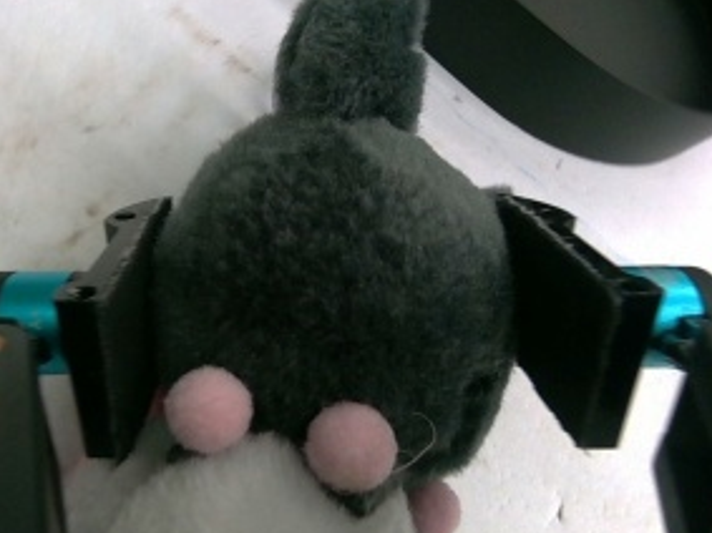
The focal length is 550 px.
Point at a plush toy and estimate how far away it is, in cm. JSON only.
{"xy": [330, 297], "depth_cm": 7.5}
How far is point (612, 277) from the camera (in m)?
0.075
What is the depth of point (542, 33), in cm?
14.1
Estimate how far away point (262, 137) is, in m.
0.083
